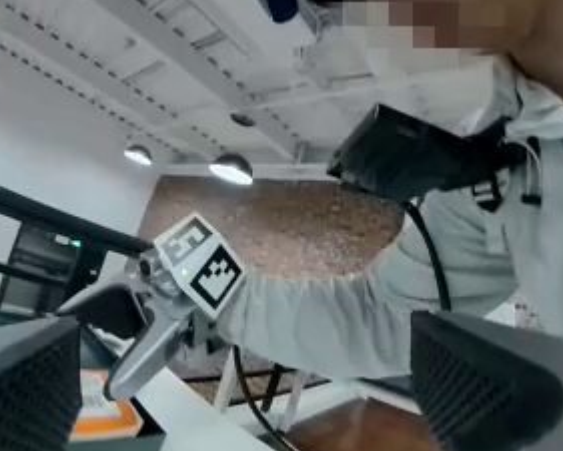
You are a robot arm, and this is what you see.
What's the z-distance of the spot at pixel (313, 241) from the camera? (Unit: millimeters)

4090 mm, roughly.

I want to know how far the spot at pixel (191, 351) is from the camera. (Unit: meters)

Depth: 0.286 m.

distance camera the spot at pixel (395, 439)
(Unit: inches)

83.1 in, roughly.

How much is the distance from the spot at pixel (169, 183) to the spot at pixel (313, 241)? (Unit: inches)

Around 152.1 in.

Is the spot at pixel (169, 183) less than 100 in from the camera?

no

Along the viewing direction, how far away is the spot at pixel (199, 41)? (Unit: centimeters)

It's 269.8 cm away.

